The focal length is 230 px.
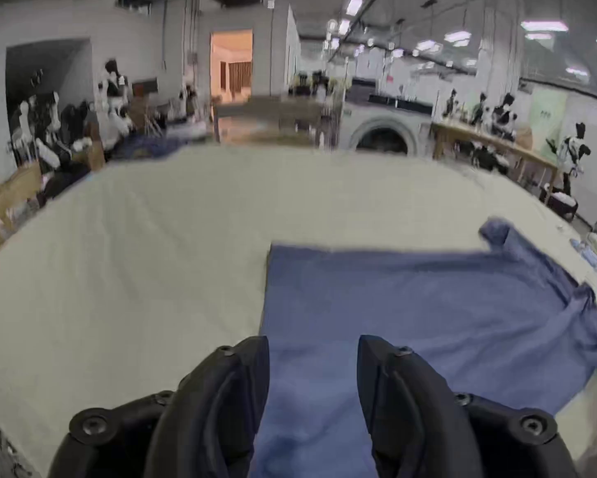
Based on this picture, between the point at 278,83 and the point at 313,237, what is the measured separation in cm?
624.8

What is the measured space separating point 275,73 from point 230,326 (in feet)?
21.125

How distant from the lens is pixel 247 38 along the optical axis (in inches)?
182.05

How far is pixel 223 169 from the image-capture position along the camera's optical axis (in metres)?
0.683

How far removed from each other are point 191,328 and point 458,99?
7509 mm

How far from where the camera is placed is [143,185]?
0.566 meters

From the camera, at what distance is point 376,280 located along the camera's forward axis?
31.8cm

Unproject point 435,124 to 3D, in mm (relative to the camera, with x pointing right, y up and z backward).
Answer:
(883, 741, -1229)

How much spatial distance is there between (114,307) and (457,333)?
1.503ft

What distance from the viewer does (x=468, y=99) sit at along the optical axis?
15.220 ft

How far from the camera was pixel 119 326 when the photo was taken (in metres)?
0.232

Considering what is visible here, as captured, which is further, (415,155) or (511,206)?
(415,155)

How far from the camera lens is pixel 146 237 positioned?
0.380 meters

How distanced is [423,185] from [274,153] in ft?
1.804

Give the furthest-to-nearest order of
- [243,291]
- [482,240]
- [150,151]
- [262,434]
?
[150,151], [482,240], [243,291], [262,434]

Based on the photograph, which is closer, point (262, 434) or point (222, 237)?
point (262, 434)

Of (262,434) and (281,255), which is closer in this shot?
(262,434)

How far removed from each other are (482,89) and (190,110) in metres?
6.929

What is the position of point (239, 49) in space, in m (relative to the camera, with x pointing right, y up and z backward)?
(-1.649, 5.083, -4.847)

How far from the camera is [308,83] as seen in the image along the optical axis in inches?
91.88

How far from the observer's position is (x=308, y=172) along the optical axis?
685mm

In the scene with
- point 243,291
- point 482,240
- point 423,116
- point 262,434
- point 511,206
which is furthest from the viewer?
point 423,116

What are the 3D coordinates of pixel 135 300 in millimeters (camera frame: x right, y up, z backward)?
(-226, -85, -269)
